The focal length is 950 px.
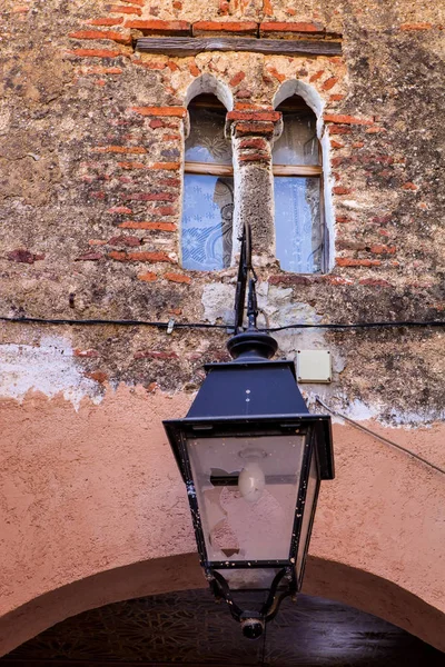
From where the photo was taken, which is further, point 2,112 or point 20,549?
point 2,112

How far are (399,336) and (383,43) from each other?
1645 mm

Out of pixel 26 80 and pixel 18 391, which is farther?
pixel 26 80

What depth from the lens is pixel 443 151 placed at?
179 inches

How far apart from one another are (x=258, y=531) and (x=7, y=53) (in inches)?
120

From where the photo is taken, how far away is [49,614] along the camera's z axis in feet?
12.2

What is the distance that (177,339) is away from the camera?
4.03m

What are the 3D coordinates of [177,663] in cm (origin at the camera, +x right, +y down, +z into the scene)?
(-28, 207, 595)

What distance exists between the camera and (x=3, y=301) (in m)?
4.08

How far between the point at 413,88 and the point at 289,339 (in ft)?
5.07

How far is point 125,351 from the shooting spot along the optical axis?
13.1 ft

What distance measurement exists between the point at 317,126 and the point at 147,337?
4.74 feet

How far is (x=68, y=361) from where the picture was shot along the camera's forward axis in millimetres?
3961

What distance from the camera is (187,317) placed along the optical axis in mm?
4074

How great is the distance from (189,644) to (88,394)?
252cm

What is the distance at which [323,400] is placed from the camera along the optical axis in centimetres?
392

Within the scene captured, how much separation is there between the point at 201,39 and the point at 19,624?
113 inches

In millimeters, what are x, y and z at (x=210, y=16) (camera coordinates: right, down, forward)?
(-59, -1604, 4781)

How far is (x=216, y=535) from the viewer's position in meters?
2.75

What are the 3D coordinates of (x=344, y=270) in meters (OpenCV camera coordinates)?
(0.54, -0.28, 4.23)
